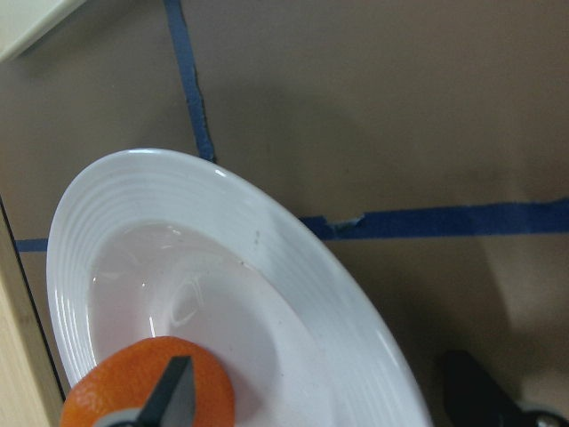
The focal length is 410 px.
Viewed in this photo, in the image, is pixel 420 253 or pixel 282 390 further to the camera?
pixel 282 390

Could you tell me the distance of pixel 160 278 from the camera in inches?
8.17

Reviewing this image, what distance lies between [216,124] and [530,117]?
4.60 inches

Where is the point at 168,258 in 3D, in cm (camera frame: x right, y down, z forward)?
(-5.7, 2.3, 19.4)

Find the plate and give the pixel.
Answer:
[268,249]

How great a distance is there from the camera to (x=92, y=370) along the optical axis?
18.5cm

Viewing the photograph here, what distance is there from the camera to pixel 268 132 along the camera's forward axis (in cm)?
16.1

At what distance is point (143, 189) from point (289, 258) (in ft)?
0.240

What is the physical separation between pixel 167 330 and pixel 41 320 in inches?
7.33

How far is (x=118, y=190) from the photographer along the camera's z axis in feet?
0.579

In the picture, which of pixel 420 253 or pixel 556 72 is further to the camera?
pixel 420 253

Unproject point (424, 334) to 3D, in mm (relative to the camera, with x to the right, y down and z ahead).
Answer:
(48, 44, 145)

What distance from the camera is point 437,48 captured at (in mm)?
120

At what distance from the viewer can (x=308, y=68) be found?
0.145 metres

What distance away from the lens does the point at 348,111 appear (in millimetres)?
141

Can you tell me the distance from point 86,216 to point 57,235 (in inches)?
1.13

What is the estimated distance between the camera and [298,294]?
0.439ft

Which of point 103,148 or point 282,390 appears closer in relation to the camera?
point 282,390
